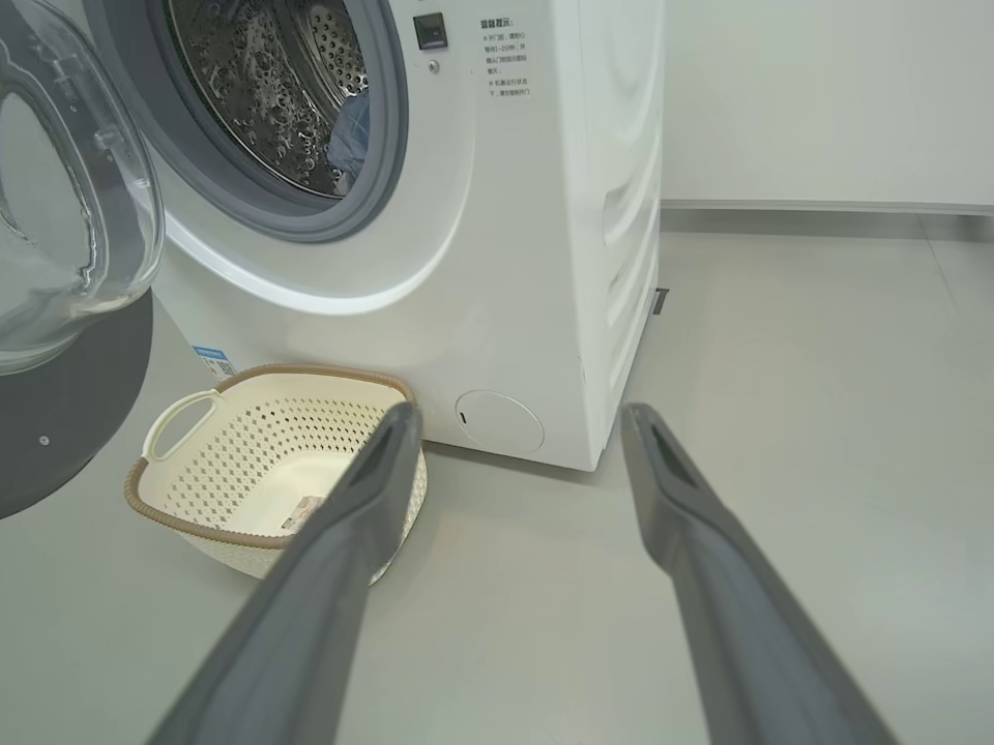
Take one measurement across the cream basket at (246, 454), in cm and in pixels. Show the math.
Real size ≈ 24.6 cm
Endpoints: (180, 533), (319, 367)
Size in pixels = √((319 − 180)² + (533 − 367)²) = 217 px
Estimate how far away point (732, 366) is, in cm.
74.5
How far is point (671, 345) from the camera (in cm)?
80.4
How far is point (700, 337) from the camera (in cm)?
80.4
